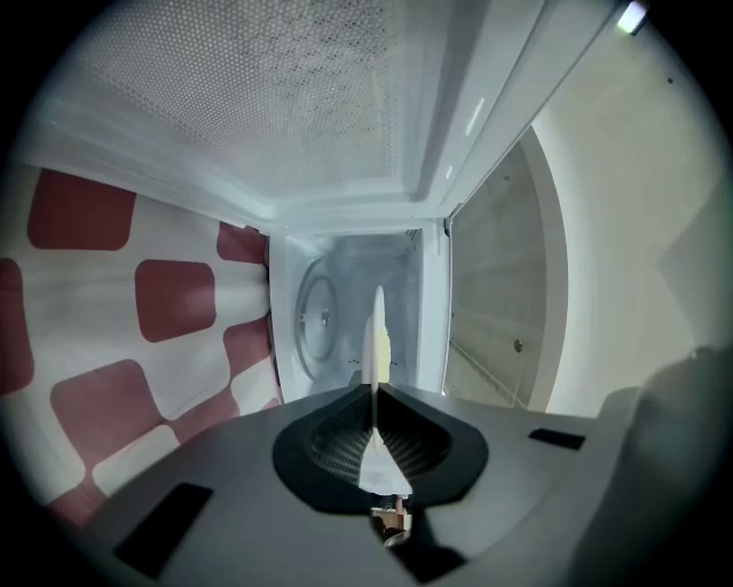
How far off is the surface at (474, 224) from whoever took this picture, in cm? -> Approx. 411.6 centimetres
40 centimetres — is the surface at (245, 360) closer than that to the camera? -> Yes
depth from camera for the surface at (304, 205)
Report lengths in cm. -> Approx. 16.0 centimetres
